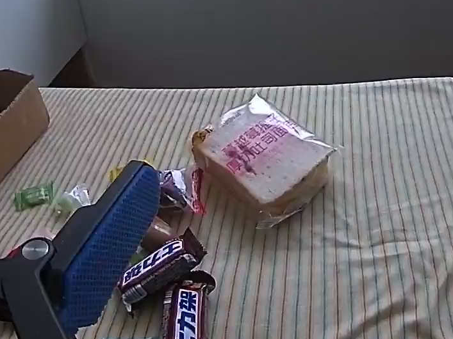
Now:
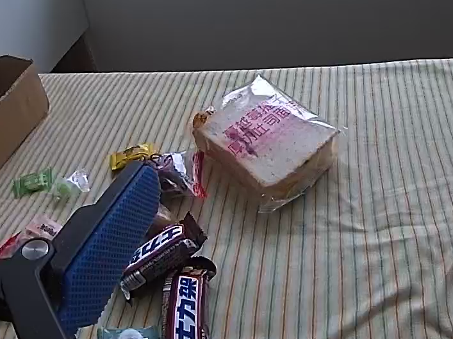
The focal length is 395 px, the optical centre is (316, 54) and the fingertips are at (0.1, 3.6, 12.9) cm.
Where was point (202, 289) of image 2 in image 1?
[202, 302]
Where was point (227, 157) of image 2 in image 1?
[225, 174]
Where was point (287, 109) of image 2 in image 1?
[284, 128]
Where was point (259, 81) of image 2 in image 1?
[257, 100]
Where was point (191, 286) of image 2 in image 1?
[191, 299]
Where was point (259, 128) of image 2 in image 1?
[257, 146]
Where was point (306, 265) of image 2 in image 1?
[303, 279]
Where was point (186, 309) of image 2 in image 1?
[186, 321]
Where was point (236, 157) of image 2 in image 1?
[235, 175]
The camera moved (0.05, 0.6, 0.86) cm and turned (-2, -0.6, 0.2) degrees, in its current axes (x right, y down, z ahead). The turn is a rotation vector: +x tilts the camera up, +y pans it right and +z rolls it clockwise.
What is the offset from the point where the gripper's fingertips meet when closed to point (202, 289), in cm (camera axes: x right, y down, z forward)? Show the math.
In image 1: (202, 302)
Lens distortion: too large to triangulate
Estimated depth ≈ 20.9 cm
Right of the camera ≈ -7.2 cm
Down from the camera ≈ 14.8 cm
From the fingertips = (right, down, depth) - fingertips = (-7.2, 14.8, 20.9) - (0.1, 3.6, 12.9) = (-7.3, 11.2, 8.0) cm
Between the fingers? no
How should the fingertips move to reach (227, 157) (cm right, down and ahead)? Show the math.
In image 1: (225, 174)
Lens distortion: small
With the camera's turn undone = (225, 174) rotated by (2, 0.6, -0.2) degrees = (231, 159)
Parallax in x = 231 - 227 = 4 px, too small to triangulate
Estimated depth ≈ 30.3 cm
Right of the camera ≈ -7.2 cm
Down from the camera ≈ 8.3 cm
From the fingertips = (right, down, depth) - fingertips = (-7.2, 8.3, 30.3) - (0.1, 3.6, 12.9) = (-7.3, 4.7, 17.4) cm
Between the fingers? no
